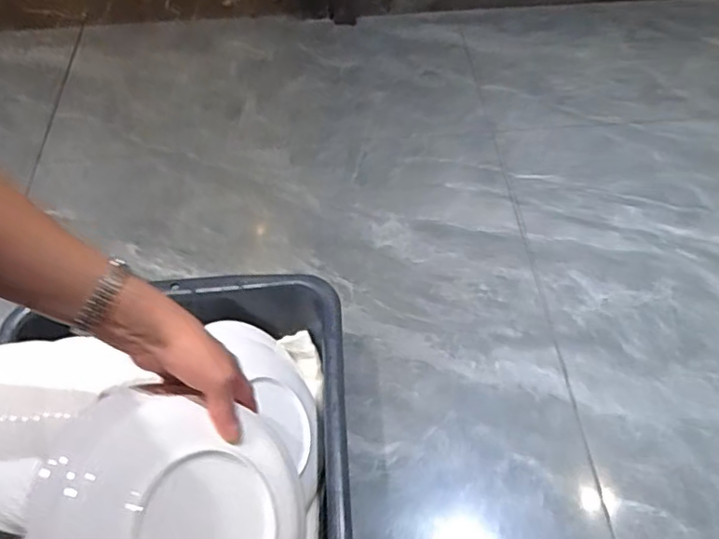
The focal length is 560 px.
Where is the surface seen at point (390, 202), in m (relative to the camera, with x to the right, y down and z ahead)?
(0.054, -0.109, 0.943)

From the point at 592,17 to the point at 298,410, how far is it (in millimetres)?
1098

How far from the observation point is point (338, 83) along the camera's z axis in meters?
1.17

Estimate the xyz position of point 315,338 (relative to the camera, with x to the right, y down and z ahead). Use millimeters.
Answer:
(-55, 90, 717)

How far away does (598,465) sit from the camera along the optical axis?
0.66 m

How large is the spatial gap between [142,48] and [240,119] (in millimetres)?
323

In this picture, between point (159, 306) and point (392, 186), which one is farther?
point (392, 186)

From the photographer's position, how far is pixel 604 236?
0.88 meters

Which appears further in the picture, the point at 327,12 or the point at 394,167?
the point at 327,12

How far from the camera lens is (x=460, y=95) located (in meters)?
1.13

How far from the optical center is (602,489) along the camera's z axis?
64.0cm

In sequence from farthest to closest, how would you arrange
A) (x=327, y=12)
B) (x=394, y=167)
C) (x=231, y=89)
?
(x=327, y=12)
(x=231, y=89)
(x=394, y=167)

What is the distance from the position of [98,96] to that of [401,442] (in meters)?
0.92

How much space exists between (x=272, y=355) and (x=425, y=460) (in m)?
0.23

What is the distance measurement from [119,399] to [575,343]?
1.911ft

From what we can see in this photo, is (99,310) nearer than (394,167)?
Yes

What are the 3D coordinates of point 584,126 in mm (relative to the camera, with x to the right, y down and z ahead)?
(420, -264, 1045)

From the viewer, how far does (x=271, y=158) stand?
3.352 feet

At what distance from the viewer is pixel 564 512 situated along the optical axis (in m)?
0.63

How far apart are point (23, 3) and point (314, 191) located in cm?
93.6

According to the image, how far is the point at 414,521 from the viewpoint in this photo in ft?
2.05

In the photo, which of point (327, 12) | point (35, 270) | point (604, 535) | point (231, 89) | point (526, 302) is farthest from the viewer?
point (327, 12)

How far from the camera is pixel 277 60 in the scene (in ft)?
3.90
